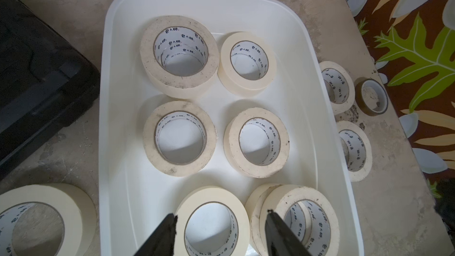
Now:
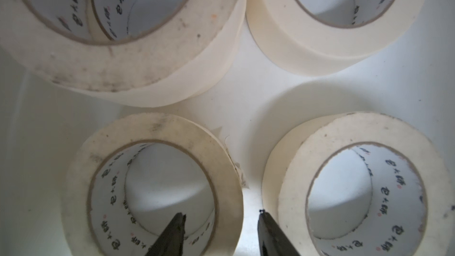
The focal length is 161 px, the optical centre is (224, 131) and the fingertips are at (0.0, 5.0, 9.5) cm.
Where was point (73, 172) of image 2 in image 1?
[149, 120]
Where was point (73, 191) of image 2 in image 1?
[148, 128]
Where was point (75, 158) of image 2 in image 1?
[150, 115]
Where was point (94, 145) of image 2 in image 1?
[158, 110]
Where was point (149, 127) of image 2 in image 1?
[181, 105]
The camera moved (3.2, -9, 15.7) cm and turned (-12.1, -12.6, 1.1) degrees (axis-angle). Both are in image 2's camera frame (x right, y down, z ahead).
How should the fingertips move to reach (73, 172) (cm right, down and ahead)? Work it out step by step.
Same point in image 1: (149, 120)
Lens distortion: small
Corrected for the turn = (149, 120) rotated by (12.1, 12.6, -1.1) degrees = (186, 88)
Shift in x = 186 - 73 = 113 px
Pixels from centre = 186 - 224 = -38 px
Depth = (focal length * move right - pixels from centre * move ahead) / shift = (161 * 3.2 - (-38) * 15.7) / 113 = (515.2 - (-596.6)) / 113 = 1111.8 / 113 = 9.8 cm
Right of the camera ≈ -9.3 cm
Down from the camera ≈ 2.3 cm
From the fingertips = (right, down, depth) - fingertips = (-9.3, 2.3, 9.8) - (0.0, 5.0, 9.5) = (-9.3, -2.7, 0.3) cm
Would the fingertips close on that exact spot? no
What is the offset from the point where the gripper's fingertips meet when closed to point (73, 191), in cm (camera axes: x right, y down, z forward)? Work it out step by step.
Same point in image 1: (148, 128)
Lens distortion: small
Corrected for the turn = (148, 128) rotated by (12.1, 12.6, -1.1) degrees = (186, 96)
Shift in x = 186 - 73 = 113 px
Pixels from centre = 186 - 224 = -38 px
Depth = (focal length * move right - pixels from centre * move ahead) / shift = (161 * 3.2 - (-38) * 15.7) / 113 = (515.2 - (-596.6)) / 113 = 1111.8 / 113 = 9.8 cm
Right of the camera ≈ -9.3 cm
Down from the camera ≈ 3.5 cm
From the fingertips = (right, down, depth) - fingertips = (-9.3, 3.5, 9.8) - (0.0, 5.0, 9.5) = (-9.3, -1.5, 0.3) cm
Would the fingertips close on that exact spot? no
